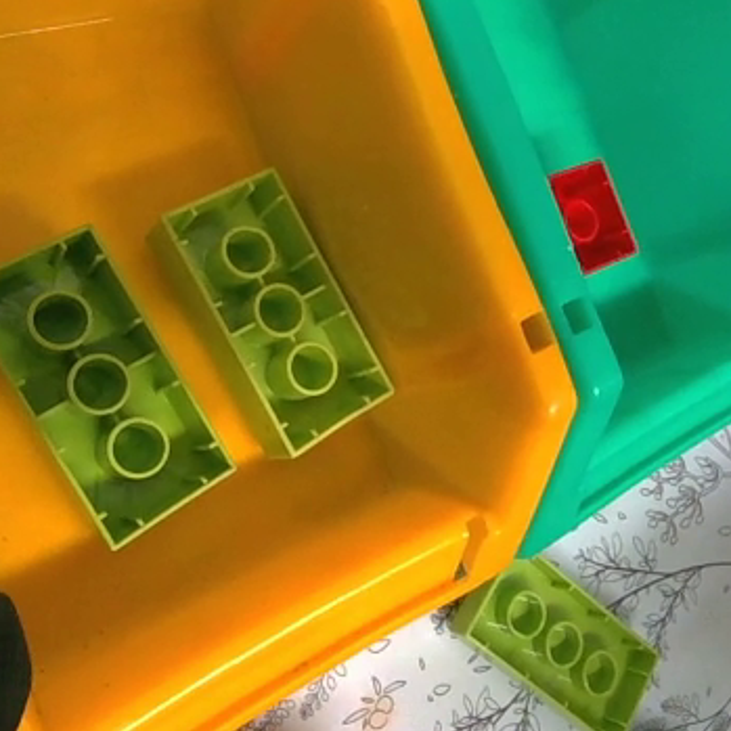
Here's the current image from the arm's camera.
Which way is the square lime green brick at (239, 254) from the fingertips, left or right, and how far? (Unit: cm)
Just about 4.2 centimetres left.
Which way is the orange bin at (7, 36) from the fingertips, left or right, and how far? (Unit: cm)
Just about 9.9 centimetres left.
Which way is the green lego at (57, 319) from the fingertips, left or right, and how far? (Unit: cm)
Just about 7.6 centimetres left.
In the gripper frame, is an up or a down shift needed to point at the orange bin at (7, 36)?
Move the gripper up.
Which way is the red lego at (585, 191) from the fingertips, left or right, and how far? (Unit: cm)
Just about 5.3 centimetres right.
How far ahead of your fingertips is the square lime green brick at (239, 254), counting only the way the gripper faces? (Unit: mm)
Around 116 millimetres to go.
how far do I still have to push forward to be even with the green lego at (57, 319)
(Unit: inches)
Close to 3.5 inches.
